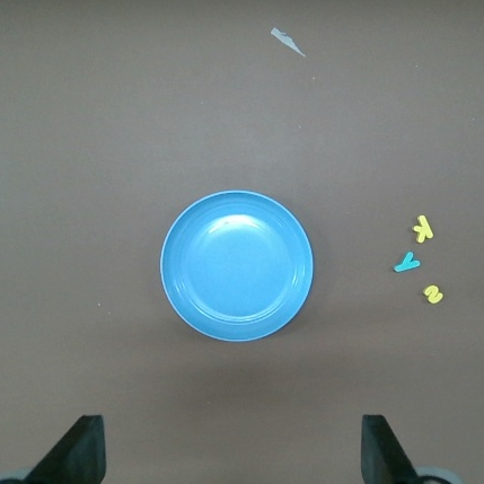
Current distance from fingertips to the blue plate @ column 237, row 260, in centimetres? 42.6 cm.
